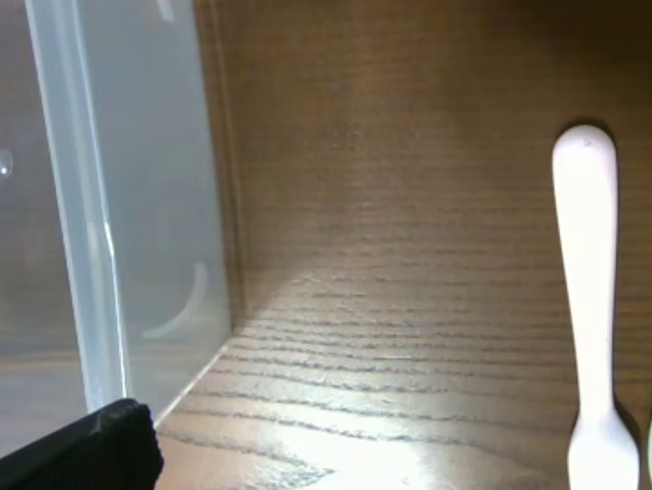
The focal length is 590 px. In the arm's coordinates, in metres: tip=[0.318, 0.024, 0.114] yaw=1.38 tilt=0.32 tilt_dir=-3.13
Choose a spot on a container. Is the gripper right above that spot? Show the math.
Container: pixel (35, 306)
Going straight down, the gripper lands at: (438, 296)
Gap right in the image ≈ -0.163 m
Gap up in the image ≈ -0.008 m
Image right, in the arm's axes = (cos(yaw), sin(yaw)) = (cos(1.38), sin(1.38)) = (0.190, 0.982)
Image up, in the arm's axes = (-sin(yaw), cos(yaw)) = (-0.982, 0.190)
Move = gap right × image right + gap up × image up = -0.163 × (0.190, 0.982) + (-0.008) × (-0.982, 0.190) = (-0.023, -0.162) m
Goal = tip + move = (0.318, 0.024) + (-0.023, -0.162) = (0.295, -0.138) m
Distance to move = √((-0.023)² + (-0.162)²) = 0.164 m
Lined up (within 0.02 m)? 0.164 ≥ 0.02, so no
